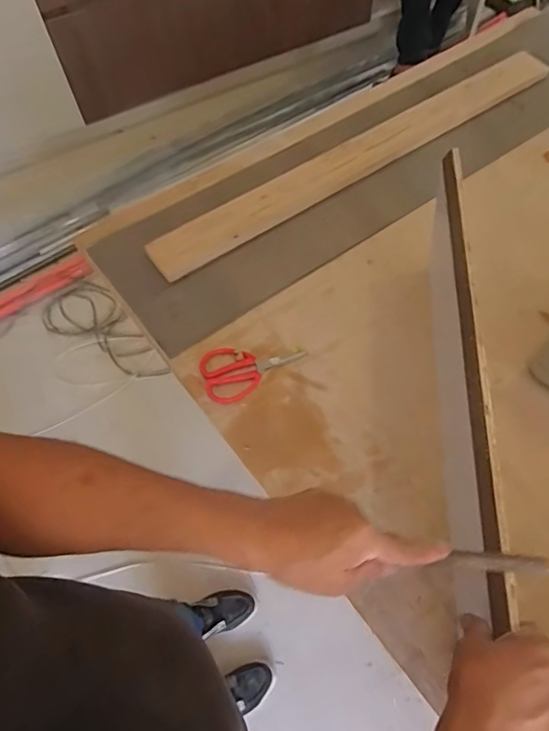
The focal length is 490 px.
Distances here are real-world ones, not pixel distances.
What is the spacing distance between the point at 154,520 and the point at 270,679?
3.487ft

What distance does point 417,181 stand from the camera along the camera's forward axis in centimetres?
94.6

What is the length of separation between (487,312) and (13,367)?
5.100ft

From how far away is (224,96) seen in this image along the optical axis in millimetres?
2240

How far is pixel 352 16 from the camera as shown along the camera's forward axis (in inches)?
93.35

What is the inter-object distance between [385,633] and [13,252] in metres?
1.822

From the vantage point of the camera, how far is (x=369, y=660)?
1.191 meters

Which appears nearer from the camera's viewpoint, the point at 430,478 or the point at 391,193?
the point at 430,478

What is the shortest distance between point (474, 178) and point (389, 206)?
0.576 feet

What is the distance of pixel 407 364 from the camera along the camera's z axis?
29.37 inches

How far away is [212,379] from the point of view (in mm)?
736

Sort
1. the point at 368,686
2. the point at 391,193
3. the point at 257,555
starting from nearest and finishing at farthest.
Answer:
the point at 257,555 < the point at 391,193 < the point at 368,686

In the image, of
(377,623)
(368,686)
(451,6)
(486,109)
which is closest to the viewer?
(377,623)

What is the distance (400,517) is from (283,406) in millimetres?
227

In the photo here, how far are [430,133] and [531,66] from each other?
1.113ft

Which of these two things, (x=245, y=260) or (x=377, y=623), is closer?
(x=377, y=623)

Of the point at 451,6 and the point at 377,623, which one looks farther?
the point at 451,6

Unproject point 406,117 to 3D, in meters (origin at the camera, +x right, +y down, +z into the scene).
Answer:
(0.262, -0.468, 0.986)

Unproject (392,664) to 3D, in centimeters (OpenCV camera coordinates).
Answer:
(31.4, 78.9, 117.6)

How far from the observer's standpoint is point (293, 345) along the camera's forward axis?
30.62 inches

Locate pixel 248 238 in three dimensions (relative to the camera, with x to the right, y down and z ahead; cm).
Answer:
(-3.8, -21.0, 87.3)

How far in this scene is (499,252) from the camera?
845 millimetres

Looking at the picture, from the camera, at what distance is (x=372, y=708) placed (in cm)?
109.7
